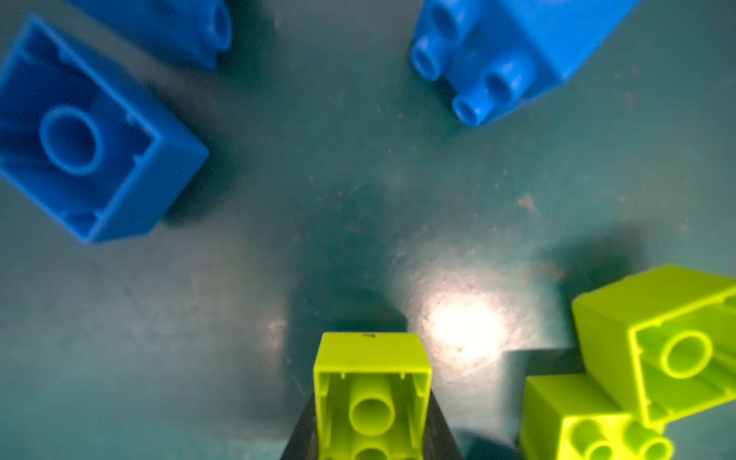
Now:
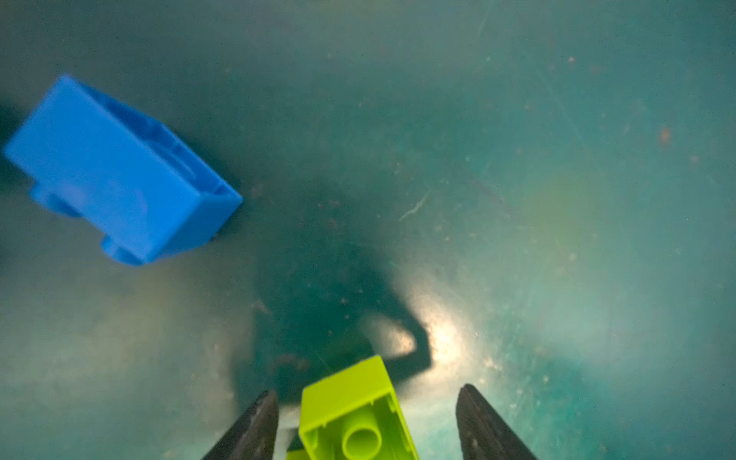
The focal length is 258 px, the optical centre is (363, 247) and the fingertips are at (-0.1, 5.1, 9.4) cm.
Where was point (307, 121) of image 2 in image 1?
out of view
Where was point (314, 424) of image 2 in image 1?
[647, 324]
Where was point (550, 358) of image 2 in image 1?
out of view
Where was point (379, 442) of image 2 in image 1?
[708, 352]
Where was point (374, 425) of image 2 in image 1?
[703, 333]
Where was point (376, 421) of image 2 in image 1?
[706, 329]
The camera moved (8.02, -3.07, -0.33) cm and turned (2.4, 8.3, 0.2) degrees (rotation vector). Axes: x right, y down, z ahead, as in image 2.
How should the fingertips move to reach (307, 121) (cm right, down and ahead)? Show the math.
In image 1: out of view, so can't triangulate
Depth by eye ≈ 8.8 cm
Right of the camera ≈ -1.9 cm
Down from the camera ≈ -4.0 cm
From the fingertips = (right, down, depth) - fingertips = (-1.9, -4.0, 8.8) - (-0.1, 5.1, 9.4) = (-1.8, -9.1, -0.6) cm
Is that point where the fingertips would close? no
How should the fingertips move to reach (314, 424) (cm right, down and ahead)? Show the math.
In image 1: (647, 324)
Lens distortion: small
Without the rotation = (647, 324) rotated by (-2.4, -8.3, -0.2) degrees = (578, 324)
Disparity in x = 578 - 314 = 264 px
Pixels from centre = 578 - 363 = 215 px
Depth = (focal length · move right - pixels from centre · move ahead) / disparity = (258 · 8.02 - 215 · (-0.33)) / 264 = (2069.16 - (-70.95)) / 264 = 2140.11 / 264 = 8.1 cm
Right of the camera ≈ -1.5 cm
Down from the camera ≈ 5.2 cm
From the fingertips = (right, down, depth) - fingertips = (-1.5, 5.2, 8.1) - (-0.1, 5.1, 9.4) = (-1.4, 0.1, -1.3) cm
Is that point where the fingertips would close? yes
